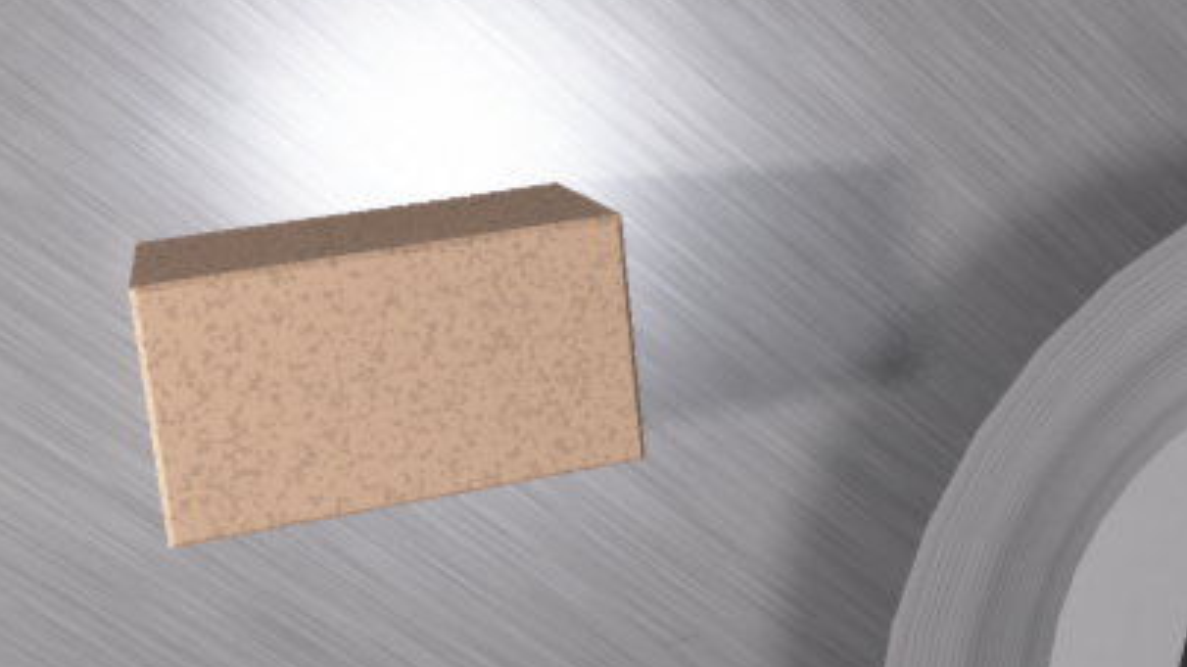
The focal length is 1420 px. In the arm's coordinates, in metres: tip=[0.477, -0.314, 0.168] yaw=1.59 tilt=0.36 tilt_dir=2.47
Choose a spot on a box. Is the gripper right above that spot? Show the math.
Box: pixel (383, 357)
Spot straight below the gripper: (326, 278)
Gap right in the picture ≈ 0.007 m
Gap up in the picture ≈ -0.010 m
Picture right, in the arm's axes = (cos(yaw), sin(yaw)) = (cos(1.59), sin(1.59)) = (-0.019, 1.000)
Picture up, in the arm's axes = (-sin(yaw), cos(yaw)) = (-1.000, -0.019)
Move = gap right · picture right + gap up · picture up = 0.007 · (-0.019, 1.000) + (-0.010) · (-1.000, -0.019) = (0.010, 0.007) m
Target = tip + move = (0.477, -0.314) + (0.010, 0.007) = (0.487, -0.307) m
Length of the move = √(0.010² + 0.007²) = 0.012 m
Lined up (within 0.02 m)? 0.012 < 0.02, so yes
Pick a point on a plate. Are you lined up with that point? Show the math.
Plate: pixel (1179, 439)
Spot straight below the gripper: (326, 278)
Gap right in the picture ≈ 0.145 m
Gap up in the picture ≈ -0.039 m
Picture right, in the arm's axes = (cos(yaw), sin(yaw)) = (cos(1.59), sin(1.59)) = (-0.019, 1.000)
Picture up, in the arm's axes = (-sin(yaw), cos(yaw)) = (-1.000, -0.019)
Move = gap right · picture right + gap up · picture up = 0.145 · (-0.019, 1.000) + (-0.039) · (-1.000, -0.019) = (0.036, 0.146) m
Target = tip + move = (0.477, -0.314) + (0.036, 0.146) = (0.513, -0.168) m
Length of the move = √(0.036² + 0.146²) = 0.150 m
Lined up (within 0.02 m)? 0.150 ≥ 0.02, so no
